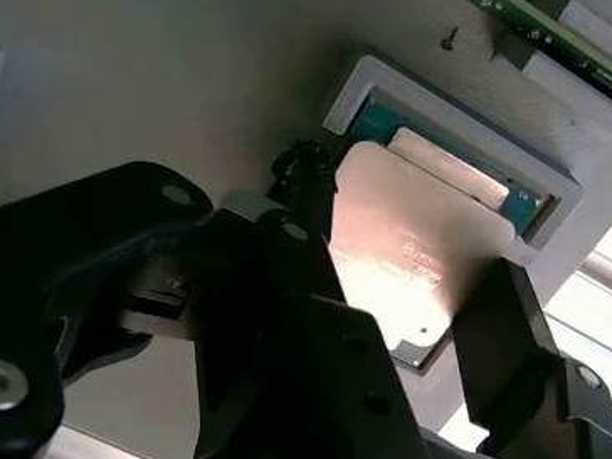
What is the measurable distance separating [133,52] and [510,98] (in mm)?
83

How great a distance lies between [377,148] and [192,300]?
2.00 inches

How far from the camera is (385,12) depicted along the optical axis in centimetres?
14.4

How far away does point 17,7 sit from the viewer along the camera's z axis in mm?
150

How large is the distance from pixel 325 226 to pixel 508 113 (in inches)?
2.14

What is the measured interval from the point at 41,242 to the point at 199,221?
2.6cm

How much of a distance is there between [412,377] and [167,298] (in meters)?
0.08

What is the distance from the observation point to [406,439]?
0.249 feet

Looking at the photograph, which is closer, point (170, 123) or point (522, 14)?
point (522, 14)

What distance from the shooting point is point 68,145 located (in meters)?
0.16

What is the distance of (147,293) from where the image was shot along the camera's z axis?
0.365 ft

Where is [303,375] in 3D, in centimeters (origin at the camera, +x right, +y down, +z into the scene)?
(0.0, 1.9, 8.4)

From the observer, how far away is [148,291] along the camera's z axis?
4.38 inches

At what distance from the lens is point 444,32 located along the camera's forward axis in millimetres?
144

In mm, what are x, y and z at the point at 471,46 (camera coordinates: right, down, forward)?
(36, -39, 145)

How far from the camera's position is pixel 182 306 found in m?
0.12

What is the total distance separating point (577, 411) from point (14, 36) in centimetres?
13.8

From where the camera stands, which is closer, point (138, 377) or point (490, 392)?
point (490, 392)

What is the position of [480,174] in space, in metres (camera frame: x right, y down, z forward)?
(0.038, -0.012, 0.142)

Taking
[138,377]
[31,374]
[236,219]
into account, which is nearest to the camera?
[31,374]

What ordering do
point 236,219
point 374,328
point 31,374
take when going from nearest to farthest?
point 31,374 → point 374,328 → point 236,219

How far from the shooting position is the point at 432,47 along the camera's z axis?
146mm

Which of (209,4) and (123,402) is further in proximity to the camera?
(123,402)
